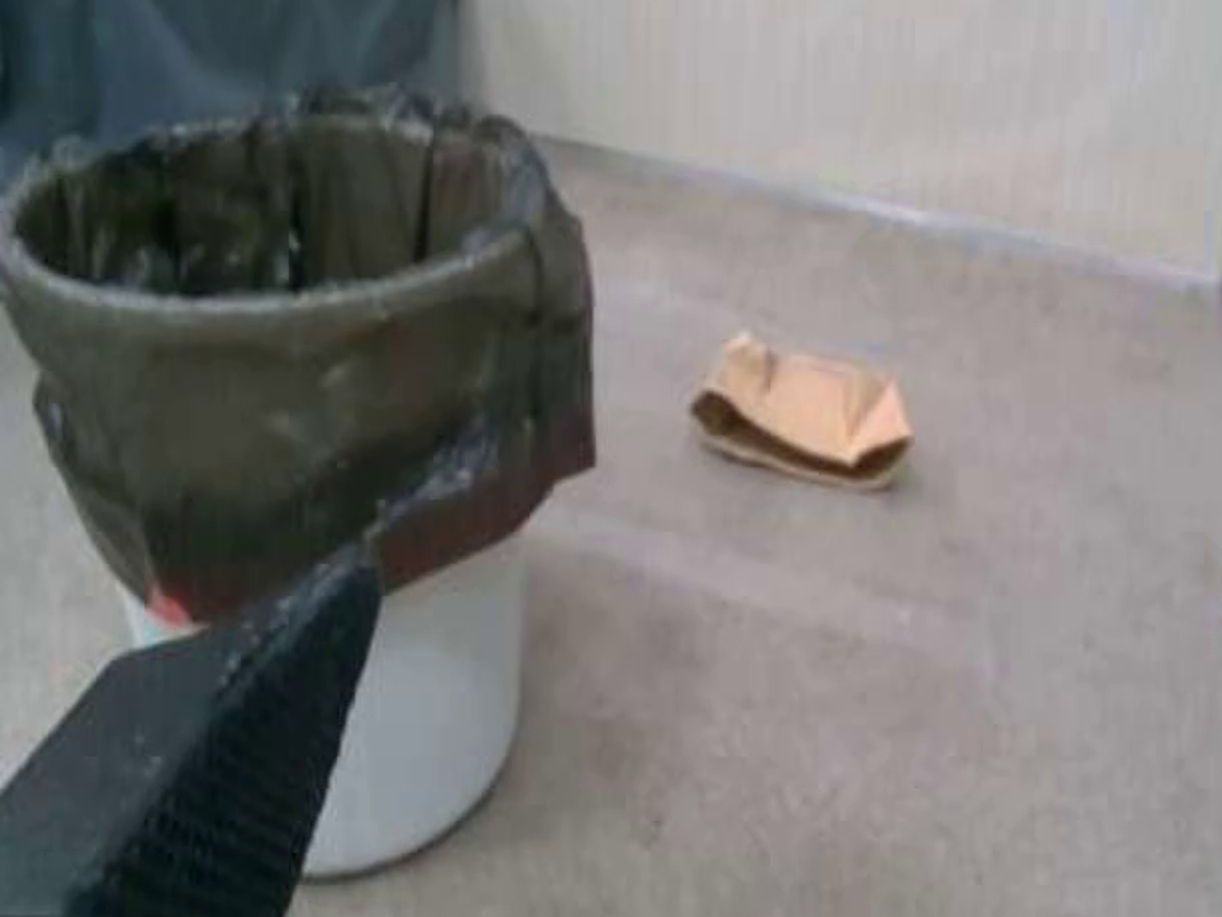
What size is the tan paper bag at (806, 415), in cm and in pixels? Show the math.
True span ≈ 18.7 cm
Edges: (703, 386), (910, 445)
Span in the image = √((910 - 703)² + (445 - 386)²) = 215 px
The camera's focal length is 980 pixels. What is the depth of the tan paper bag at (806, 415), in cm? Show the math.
Distance = focal length · true span / span in the image = 980 · 18.7 / 215 = 85.2 cm
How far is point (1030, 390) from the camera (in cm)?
103.6
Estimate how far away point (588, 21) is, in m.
1.546
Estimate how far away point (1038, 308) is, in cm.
122.3
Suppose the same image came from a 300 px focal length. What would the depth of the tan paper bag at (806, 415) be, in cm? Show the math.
Distance = focal length · true span / span in the image = 300 · 18.7 / 215 = 26.1 cm
